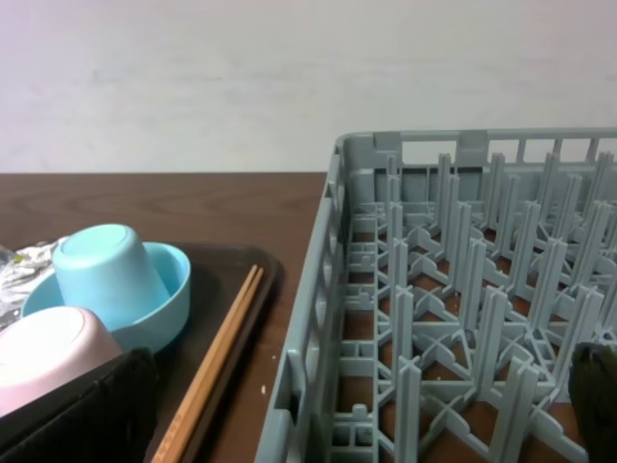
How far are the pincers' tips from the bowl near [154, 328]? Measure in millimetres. Roughly 260 mm.
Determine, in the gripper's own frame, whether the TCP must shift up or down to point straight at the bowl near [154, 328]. Down.
